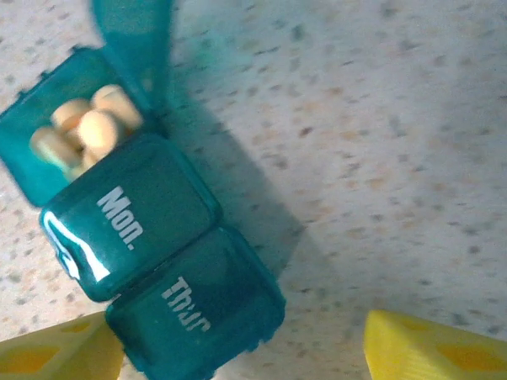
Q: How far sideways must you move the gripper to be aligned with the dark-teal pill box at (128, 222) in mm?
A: 29 millimetres left
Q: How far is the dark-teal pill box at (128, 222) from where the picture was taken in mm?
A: 83 millimetres
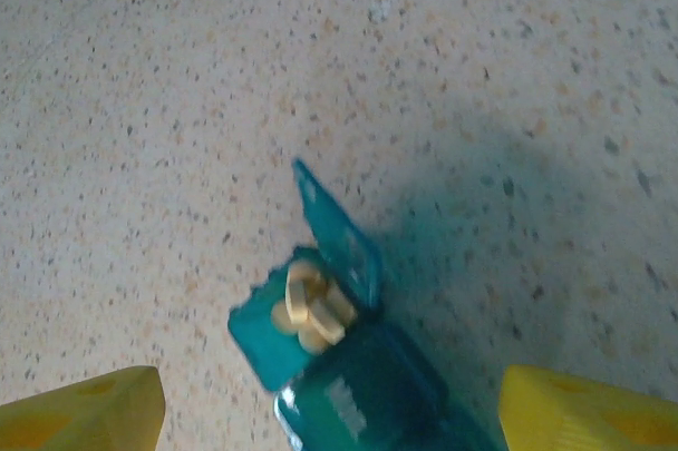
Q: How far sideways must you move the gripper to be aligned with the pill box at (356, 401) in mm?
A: 7 millimetres right
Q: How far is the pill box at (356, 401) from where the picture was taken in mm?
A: 111 millimetres
